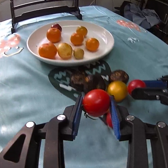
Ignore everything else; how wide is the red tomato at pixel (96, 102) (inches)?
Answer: 1.2 in
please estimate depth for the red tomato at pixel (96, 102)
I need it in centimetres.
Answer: Looks like 10.2 cm.
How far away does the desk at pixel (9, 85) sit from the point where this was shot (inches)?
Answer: 6.8 in, roughly.
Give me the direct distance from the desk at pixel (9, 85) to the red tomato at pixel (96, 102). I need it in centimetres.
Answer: My estimate is 20.1 cm.
